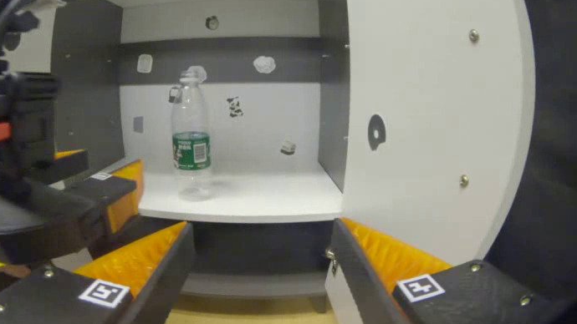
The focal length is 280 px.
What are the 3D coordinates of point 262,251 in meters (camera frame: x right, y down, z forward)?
(-0.054, 0.243, 0.599)

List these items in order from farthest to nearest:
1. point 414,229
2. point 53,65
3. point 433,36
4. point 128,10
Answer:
point 128,10
point 53,65
point 414,229
point 433,36

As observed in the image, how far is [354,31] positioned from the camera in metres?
0.311

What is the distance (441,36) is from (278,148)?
544mm

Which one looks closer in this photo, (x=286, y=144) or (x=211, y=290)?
(x=211, y=290)

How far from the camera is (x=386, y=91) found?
25.7 cm

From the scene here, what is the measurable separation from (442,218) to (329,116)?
41.9 cm

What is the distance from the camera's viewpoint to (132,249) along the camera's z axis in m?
0.109

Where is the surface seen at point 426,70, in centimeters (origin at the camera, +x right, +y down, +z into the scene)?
(11.4, -7.7, 18.3)

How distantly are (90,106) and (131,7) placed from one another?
304mm

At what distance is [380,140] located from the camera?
11.09 inches

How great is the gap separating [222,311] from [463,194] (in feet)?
1.846

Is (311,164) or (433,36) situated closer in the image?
(433,36)

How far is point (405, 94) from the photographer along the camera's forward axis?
0.727 feet

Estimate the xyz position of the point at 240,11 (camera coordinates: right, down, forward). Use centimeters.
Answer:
(-11.0, -40.7, 53.7)

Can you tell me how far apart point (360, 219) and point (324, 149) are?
1.011 feet

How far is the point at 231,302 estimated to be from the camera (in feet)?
1.742

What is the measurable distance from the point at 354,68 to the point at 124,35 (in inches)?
21.89

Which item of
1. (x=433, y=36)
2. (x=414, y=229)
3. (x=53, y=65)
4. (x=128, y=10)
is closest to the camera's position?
(x=433, y=36)

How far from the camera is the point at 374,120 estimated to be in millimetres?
294

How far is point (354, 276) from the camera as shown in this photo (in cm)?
11.7

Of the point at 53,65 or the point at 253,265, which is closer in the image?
the point at 53,65

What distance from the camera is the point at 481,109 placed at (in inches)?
5.14
